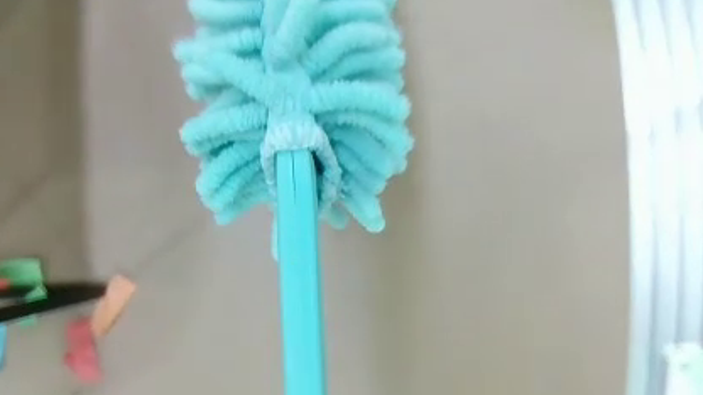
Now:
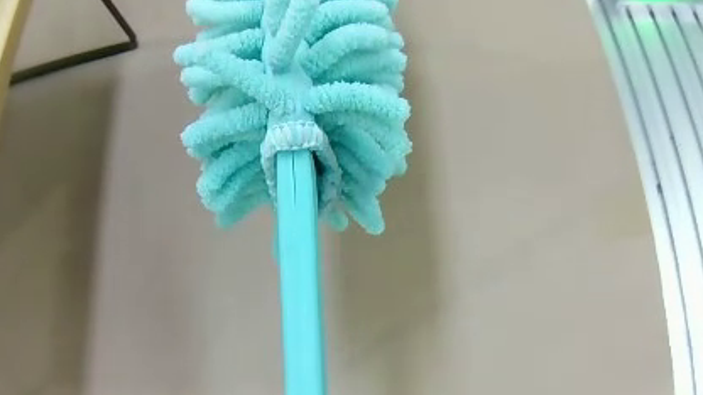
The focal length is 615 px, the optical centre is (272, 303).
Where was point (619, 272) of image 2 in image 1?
[587, 71]
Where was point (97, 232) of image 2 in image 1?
[82, 26]
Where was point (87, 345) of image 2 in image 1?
[83, 135]
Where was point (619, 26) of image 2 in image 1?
out of view
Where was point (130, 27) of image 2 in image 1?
out of view
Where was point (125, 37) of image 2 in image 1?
out of view
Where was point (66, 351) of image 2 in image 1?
[63, 143]
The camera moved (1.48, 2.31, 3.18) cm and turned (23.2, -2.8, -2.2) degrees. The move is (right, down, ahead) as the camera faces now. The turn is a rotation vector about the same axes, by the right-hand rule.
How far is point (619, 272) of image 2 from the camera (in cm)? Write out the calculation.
In image 1: (587, 71)
Lens distortion: too large to triangulate
Depth by eye ≈ 36.0 cm
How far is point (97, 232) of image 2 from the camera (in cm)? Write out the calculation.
In image 1: (82, 26)
Lens distortion: too large to triangulate
Depth by eye ≈ 47.2 cm
